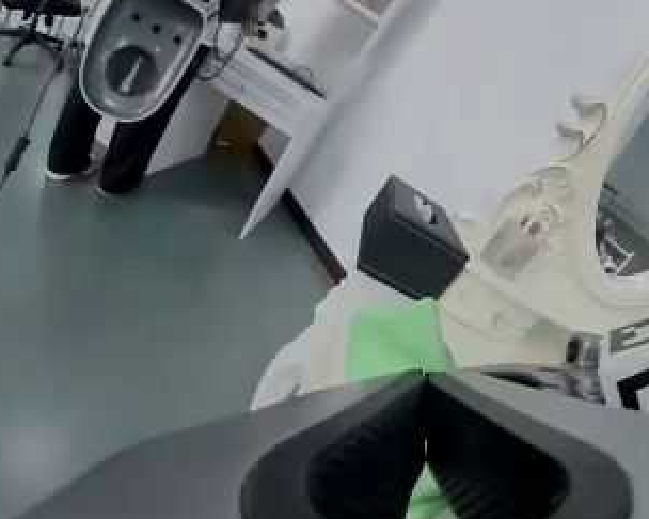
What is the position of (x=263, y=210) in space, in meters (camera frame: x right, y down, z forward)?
(-0.336, -0.262, 1.787)

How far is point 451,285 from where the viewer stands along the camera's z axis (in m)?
0.427

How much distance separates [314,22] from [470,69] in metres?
1.496

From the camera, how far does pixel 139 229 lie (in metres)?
1.378

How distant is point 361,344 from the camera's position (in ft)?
0.771

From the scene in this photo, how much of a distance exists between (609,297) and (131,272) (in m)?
1.497

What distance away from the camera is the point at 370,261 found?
41.4 centimetres

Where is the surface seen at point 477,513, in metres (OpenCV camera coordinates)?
(0.041, 0.080, 0.079)

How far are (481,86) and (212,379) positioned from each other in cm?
164.7

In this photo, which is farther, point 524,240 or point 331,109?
point 331,109

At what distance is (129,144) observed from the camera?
1274 mm

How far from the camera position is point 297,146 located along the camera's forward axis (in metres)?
1.538

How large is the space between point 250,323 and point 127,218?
70.2 cm

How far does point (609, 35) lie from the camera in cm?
81.4

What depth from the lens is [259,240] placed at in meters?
1.782

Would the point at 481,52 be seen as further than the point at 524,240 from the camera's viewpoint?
Yes

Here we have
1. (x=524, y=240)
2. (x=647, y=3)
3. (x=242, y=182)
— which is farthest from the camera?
(x=242, y=182)

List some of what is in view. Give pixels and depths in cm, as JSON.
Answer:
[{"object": "cloth", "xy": [389, 336], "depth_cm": 22.5}]
